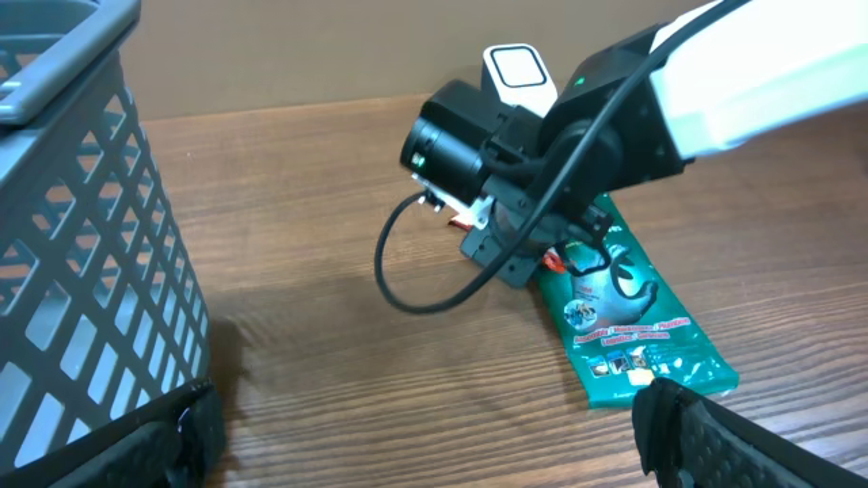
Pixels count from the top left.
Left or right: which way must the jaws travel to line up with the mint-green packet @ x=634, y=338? right
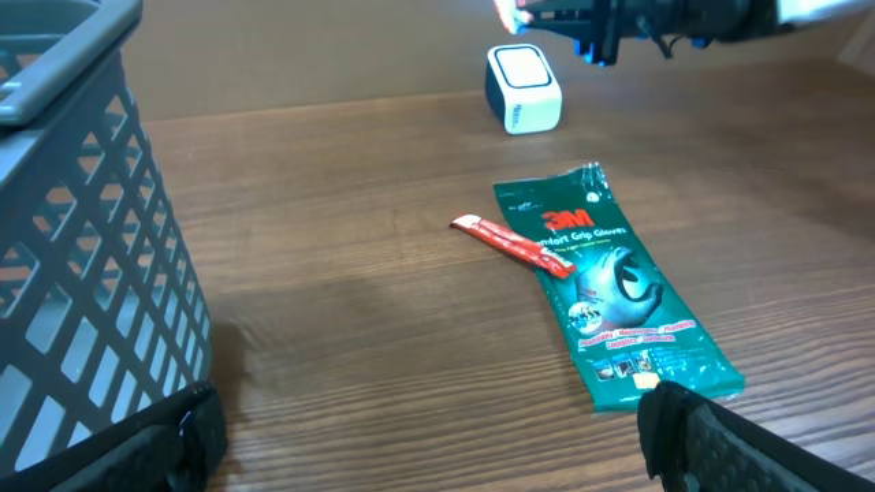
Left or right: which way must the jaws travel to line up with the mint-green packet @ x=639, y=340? right
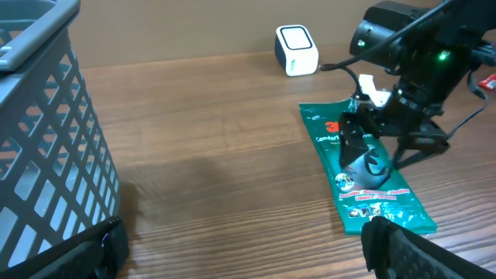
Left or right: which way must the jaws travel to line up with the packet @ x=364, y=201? right
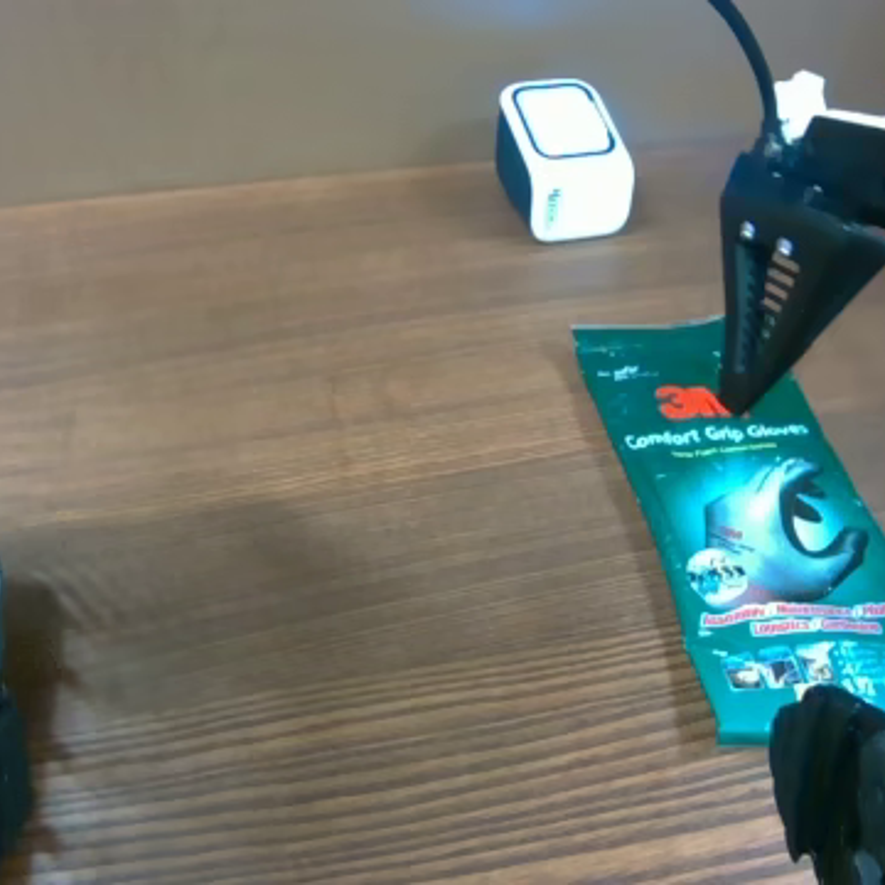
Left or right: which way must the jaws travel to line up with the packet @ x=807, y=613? right
